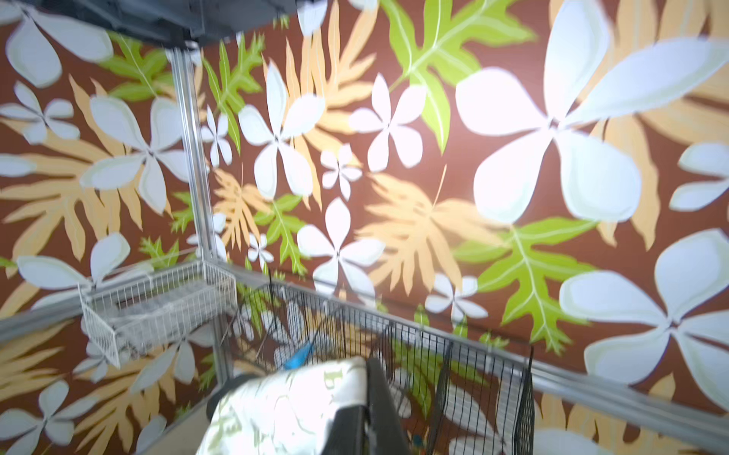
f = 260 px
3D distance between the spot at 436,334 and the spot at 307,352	27cm
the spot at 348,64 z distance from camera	45cm
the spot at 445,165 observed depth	40cm
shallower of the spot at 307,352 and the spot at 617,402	the spot at 617,402
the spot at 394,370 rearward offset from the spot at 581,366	17cm
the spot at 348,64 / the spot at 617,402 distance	62cm
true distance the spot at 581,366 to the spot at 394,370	32cm
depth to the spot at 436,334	45cm
